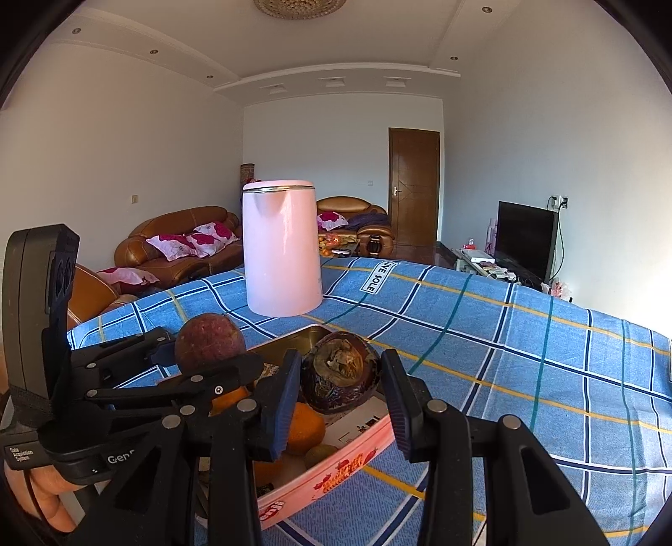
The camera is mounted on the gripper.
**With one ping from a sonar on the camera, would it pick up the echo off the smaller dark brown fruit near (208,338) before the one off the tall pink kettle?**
yes

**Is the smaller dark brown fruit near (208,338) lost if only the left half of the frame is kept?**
no

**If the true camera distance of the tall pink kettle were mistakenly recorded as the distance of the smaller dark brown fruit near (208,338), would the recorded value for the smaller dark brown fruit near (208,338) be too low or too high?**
too high

